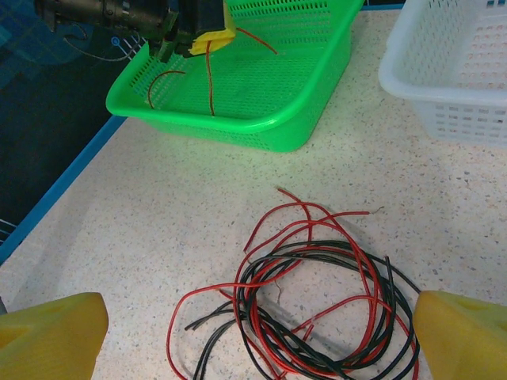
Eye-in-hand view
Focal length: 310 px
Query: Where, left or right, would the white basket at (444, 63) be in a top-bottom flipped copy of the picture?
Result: right
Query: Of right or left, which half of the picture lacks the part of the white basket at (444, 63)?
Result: left
